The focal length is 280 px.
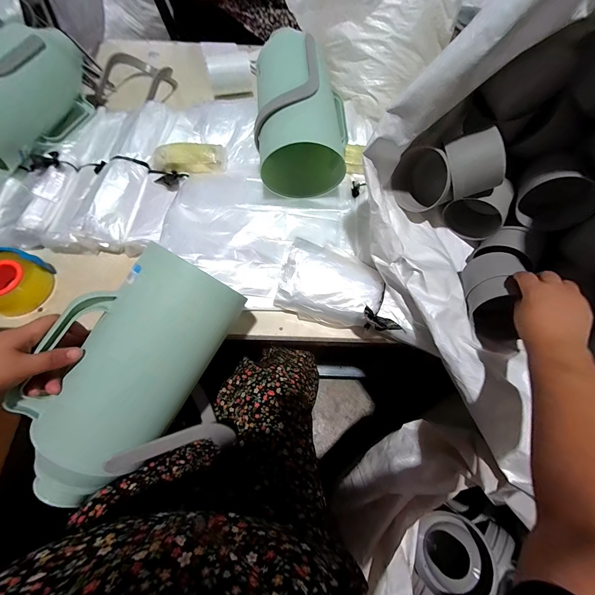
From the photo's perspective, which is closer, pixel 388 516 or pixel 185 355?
pixel 185 355

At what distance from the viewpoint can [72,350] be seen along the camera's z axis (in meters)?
0.334

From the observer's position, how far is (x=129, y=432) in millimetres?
381

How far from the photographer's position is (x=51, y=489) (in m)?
0.357

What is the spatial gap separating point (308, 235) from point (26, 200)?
545mm

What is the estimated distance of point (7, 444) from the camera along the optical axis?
373 mm

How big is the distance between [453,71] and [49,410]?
0.630 m

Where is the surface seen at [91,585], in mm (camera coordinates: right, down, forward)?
(-140, 196, 192)

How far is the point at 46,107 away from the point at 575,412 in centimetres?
100.0

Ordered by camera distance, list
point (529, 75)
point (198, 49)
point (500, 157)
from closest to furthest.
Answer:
1. point (529, 75)
2. point (500, 157)
3. point (198, 49)

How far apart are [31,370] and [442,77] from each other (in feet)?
1.897

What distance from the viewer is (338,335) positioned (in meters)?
0.532

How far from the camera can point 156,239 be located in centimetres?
54.8

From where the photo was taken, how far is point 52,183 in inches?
22.69

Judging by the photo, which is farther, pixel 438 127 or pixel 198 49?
pixel 198 49

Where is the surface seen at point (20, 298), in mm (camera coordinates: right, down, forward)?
(-503, 2, 514)

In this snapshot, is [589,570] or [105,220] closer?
[589,570]

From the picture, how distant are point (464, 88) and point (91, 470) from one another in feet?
2.335

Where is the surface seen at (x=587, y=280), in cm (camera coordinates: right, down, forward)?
(48.6, -2.8, 47.4)

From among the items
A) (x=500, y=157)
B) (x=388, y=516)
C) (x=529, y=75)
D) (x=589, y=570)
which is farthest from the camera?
(x=388, y=516)

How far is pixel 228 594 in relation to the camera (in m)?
0.199

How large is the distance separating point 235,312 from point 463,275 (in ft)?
1.427

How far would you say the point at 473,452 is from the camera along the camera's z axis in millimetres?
528
